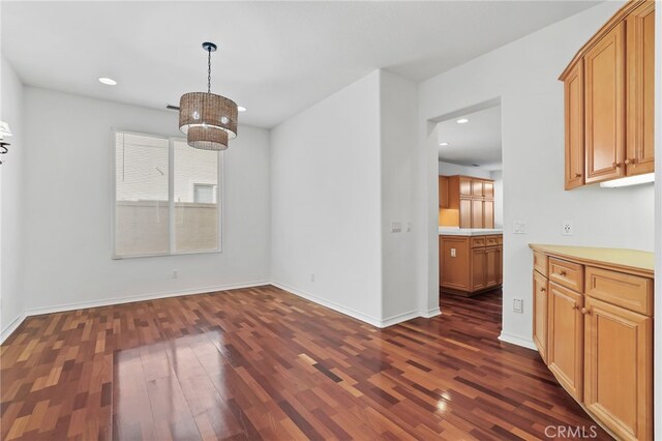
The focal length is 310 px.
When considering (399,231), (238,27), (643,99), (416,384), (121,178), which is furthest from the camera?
(121,178)

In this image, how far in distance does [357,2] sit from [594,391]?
309cm

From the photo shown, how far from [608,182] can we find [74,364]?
453 cm

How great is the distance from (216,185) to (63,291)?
2.57 meters

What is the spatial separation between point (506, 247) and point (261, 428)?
2.70 meters

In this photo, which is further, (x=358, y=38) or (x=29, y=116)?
(x=29, y=116)

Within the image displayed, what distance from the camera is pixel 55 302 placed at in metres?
4.22

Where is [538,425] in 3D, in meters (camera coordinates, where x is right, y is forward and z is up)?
(1.20, 1.81, -1.19)

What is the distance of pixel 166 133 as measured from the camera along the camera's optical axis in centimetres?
505

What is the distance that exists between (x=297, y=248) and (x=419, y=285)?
7.07 ft

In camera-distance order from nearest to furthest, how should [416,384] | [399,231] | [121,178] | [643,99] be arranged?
[643,99], [416,384], [399,231], [121,178]

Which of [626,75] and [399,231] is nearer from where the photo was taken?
[626,75]

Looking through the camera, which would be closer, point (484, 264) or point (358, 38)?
point (358, 38)

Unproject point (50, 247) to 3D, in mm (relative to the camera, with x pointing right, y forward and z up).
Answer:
(-3766, 4207, -368)

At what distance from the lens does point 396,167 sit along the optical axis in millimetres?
3787

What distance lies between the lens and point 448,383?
7.52 feet

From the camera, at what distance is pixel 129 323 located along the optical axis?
3.73 metres

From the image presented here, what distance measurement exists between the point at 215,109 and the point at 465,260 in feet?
13.6

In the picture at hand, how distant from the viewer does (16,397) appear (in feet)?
7.04

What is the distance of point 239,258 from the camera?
226 inches

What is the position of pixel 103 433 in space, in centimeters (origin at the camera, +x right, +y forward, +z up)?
(-129, 178, -121)

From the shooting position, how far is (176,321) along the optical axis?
3.80 metres

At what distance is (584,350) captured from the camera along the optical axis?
6.12ft
